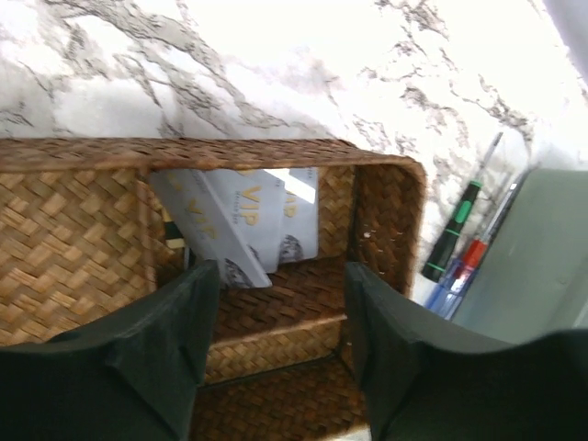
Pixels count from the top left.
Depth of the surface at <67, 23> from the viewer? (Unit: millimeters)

184 mm.

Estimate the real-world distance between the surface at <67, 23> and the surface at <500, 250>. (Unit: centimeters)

38.0 cm.

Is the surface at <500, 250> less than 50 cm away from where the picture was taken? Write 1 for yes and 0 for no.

1

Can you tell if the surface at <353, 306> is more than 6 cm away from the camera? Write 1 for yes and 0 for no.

1

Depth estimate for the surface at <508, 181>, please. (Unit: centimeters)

35.0 cm.

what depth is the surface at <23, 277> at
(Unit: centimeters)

20.9 cm.

